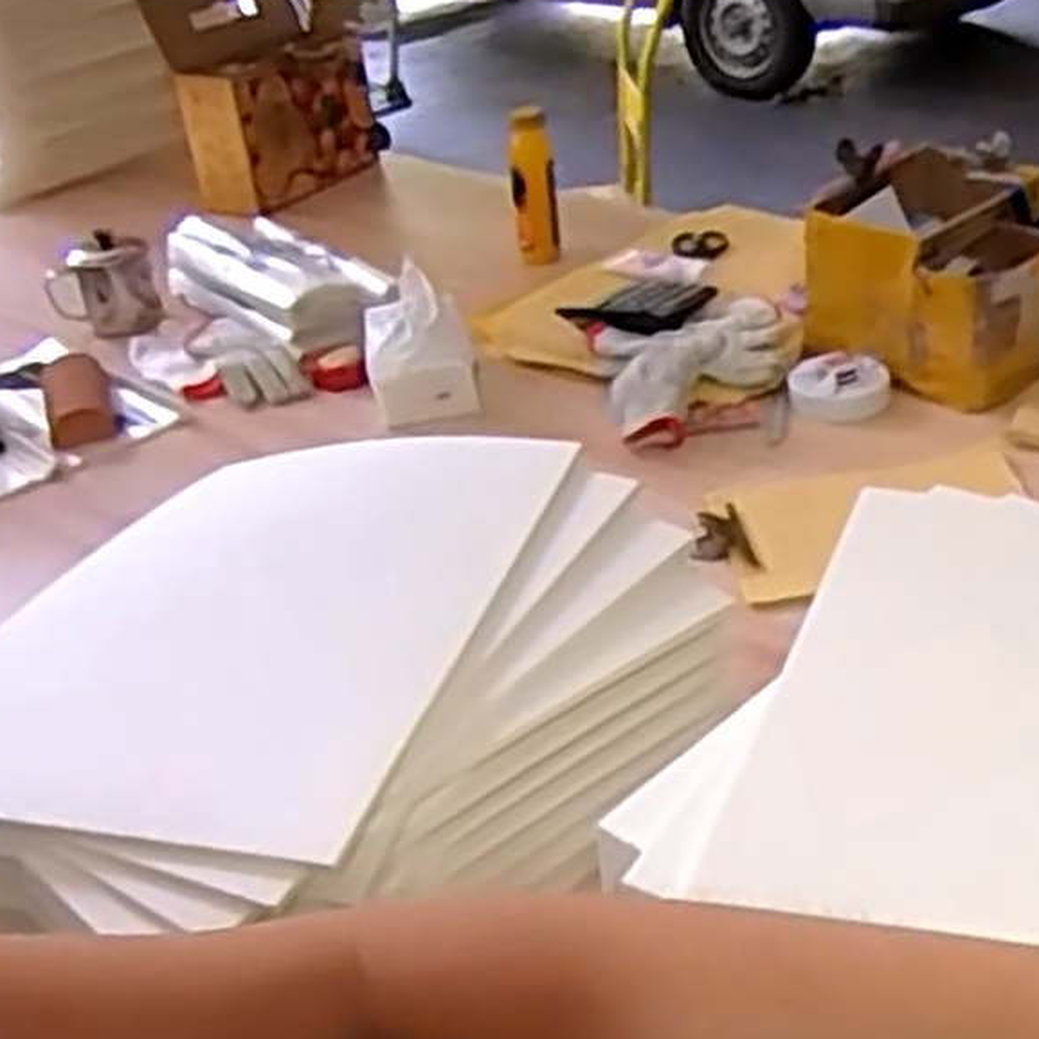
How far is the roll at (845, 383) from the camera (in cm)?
133.2
